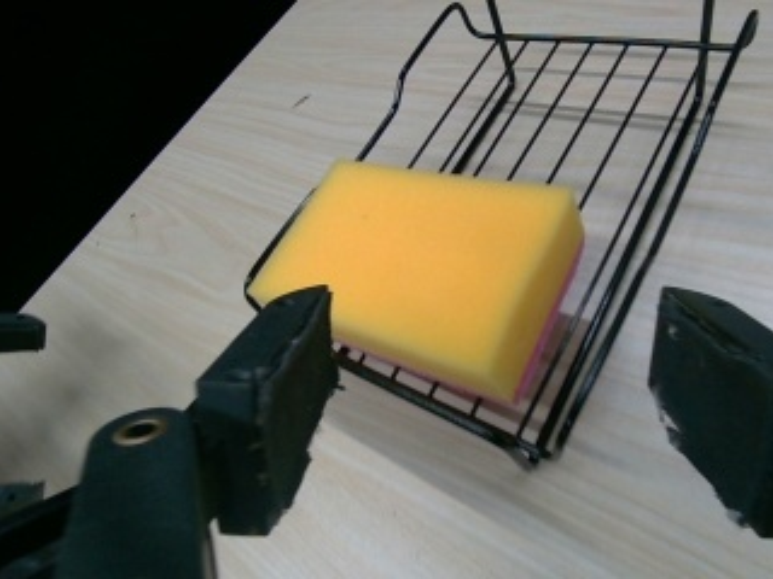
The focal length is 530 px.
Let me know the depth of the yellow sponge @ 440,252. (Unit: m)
Looks like 0.183 m.
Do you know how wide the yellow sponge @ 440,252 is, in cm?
That'd be about 7.2 cm.
